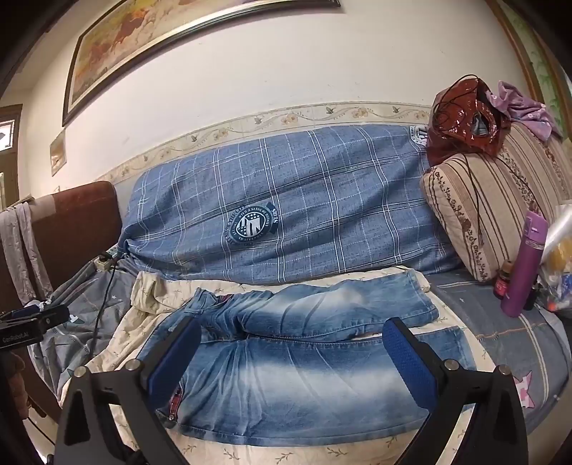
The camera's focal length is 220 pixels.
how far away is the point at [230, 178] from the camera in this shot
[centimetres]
around 62.3 centimetres

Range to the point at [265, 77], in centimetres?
around 72.2 centimetres

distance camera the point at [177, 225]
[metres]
around 0.655 metres

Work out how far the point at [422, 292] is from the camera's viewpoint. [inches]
around 16.0 inches

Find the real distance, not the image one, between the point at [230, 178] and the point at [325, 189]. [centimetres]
around 28.4 centimetres

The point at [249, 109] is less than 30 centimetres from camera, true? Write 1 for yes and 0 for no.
0

